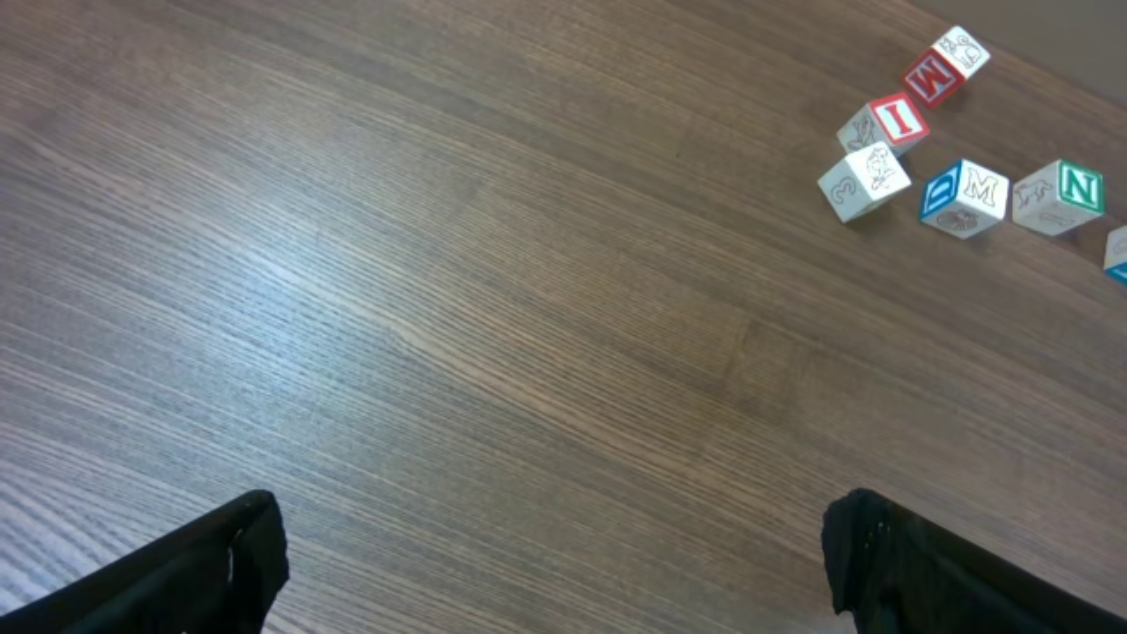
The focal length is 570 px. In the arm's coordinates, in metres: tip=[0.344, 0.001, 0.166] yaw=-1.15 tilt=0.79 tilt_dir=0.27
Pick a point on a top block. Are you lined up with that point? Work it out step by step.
Top block: pixel (957, 55)
Where the gripper would land if lowered vertically: (502, 512)
Error right in the image ≈ 0.265 m
Error up in the image ≈ 0.270 m
Image right, in the arm's axes = (cos(yaw), sin(yaw)) = (cos(-1.15), sin(-1.15)) = (0.408, -0.913)
Image up, in the arm's axes = (-sin(yaw), cos(yaw)) = (0.913, 0.408)
Move = error right × image right + error up × image up = 0.265 × (0.408, -0.913) + 0.270 × (0.913, 0.408) = (0.355, -0.132) m
Target = tip + move = (0.344, 0.001) + (0.355, -0.132) = (0.699, -0.131) m
Length of the move = √(0.355² + (-0.132)²) = 0.379 m
Lined up (within 0.02 m)? 0.379 ≥ 0.02, so no
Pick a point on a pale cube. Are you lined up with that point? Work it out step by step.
Pale cube: pixel (867, 178)
Where the gripper would land if lowered vertically: (502, 512)
Error right in the image ≈ 0.190 m
Error up in the image ≈ 0.176 m
Image right, in the arm's axes = (cos(yaw), sin(yaw)) = (cos(-1.15), sin(-1.15)) = (0.408, -0.913)
Image up, in the arm's axes = (-sin(yaw), cos(yaw)) = (0.913, 0.408)
Move = error right × image right + error up × image up = 0.190 × (0.408, -0.913) + 0.176 × (0.913, 0.408) = (0.238, -0.102) m
Target = tip + move = (0.344, 0.001) + (0.238, -0.102) = (0.582, -0.101) m
Length of the move = √(0.238² + (-0.102)²) = 0.259 m
Lined up (within 0.02 m)? 0.259 ≥ 0.02, so no
